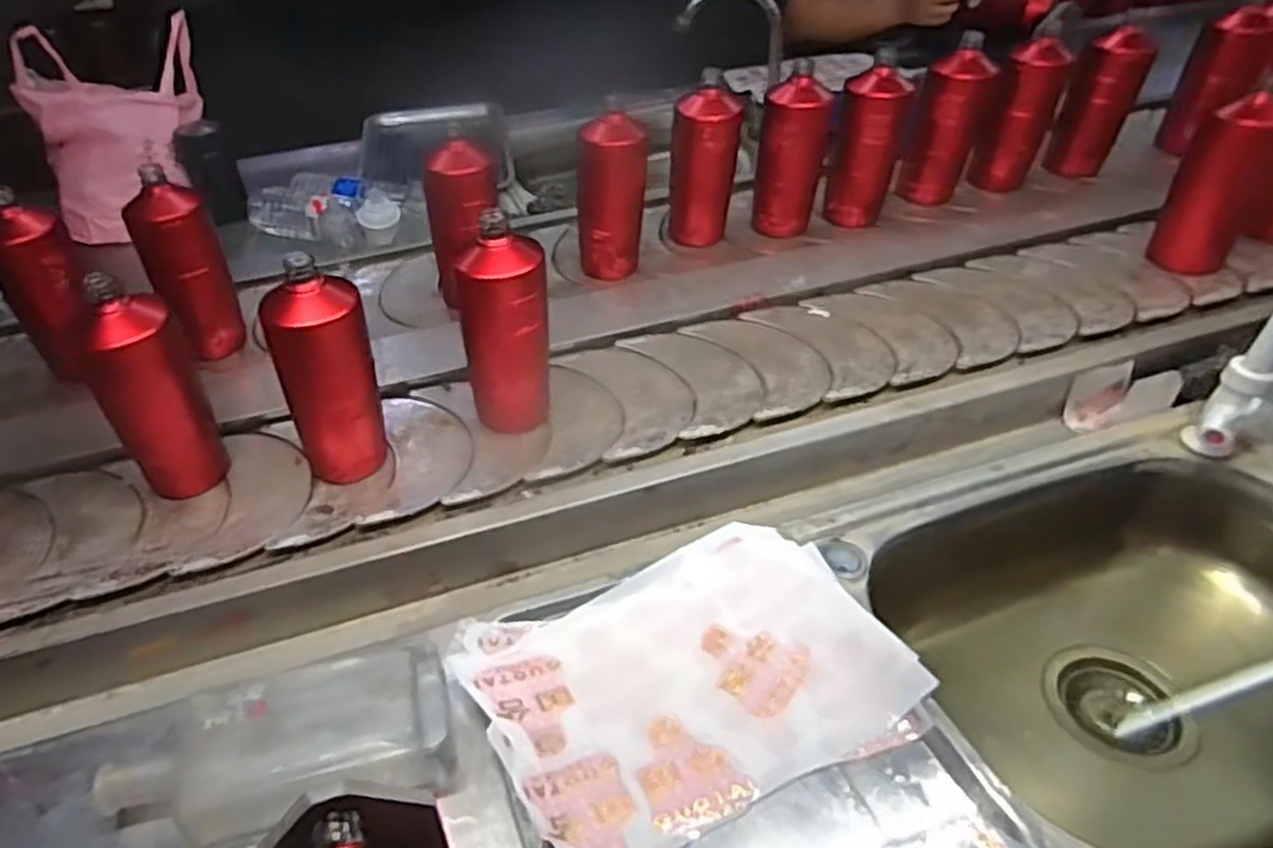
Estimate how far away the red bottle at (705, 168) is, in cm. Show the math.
Edges: (714, 69), (690, 247)
Actual size: about 22.6 cm
Size in the image = sqrt((714 - 690)^2 + (247 - 69)^2) = 180 px
Focal length: about 780 px
Depth = focal length * actual size / size in the image = 780 * 22.6 / 180 = 97.9 cm
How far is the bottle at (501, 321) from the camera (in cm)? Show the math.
Edges: (495, 208), (510, 434)
Actual size: about 20.9 cm
Size in the image = sqrt((510 - 495)^2 + (434 - 208)^2) = 226 px
Depth = focal length * actual size / size in the image = 780 * 20.9 / 226 = 72.1 cm
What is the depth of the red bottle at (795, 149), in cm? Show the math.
Edges: (805, 60), (780, 238)
Actual size: about 22.6 cm
Size in the image = sqrt((805 - 780)^2 + (238 - 60)^2) = 180 px
Depth = focal length * actual size / size in the image = 780 * 22.6 / 180 = 97.9 cm
